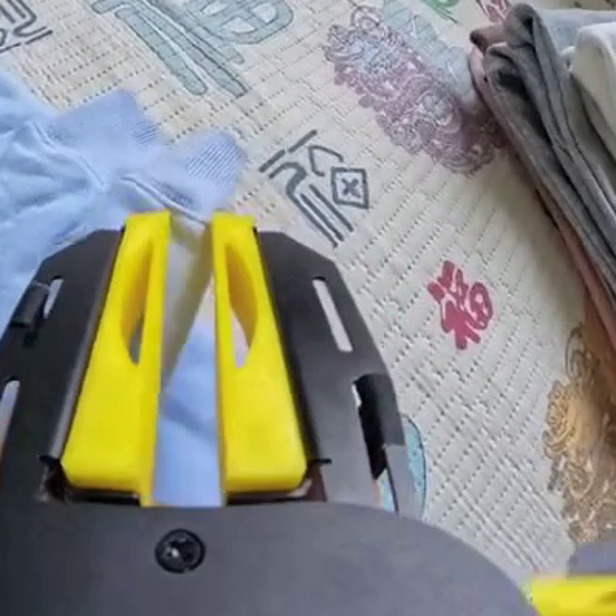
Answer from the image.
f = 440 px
Comparing the spot at (90, 42) and the spot at (396, 106), the smaller distance from the camera belongs to the spot at (90, 42).
Seen from the camera, the spot at (437, 102) lies at a depth of 14 in.
The depth at the spot at (172, 54) is 11 in.
The real-world distance between the spot at (172, 54) and the spot at (423, 242) is approximately 9 in.
Of the pair the spot at (296, 523) and the spot at (423, 242), the one farther out is the spot at (423, 242).
The spot at (491, 427) lies at roughly 11 in from the camera.
Measured point to point, the spot at (90, 42) and the spot at (437, 102) are 12 in apart.
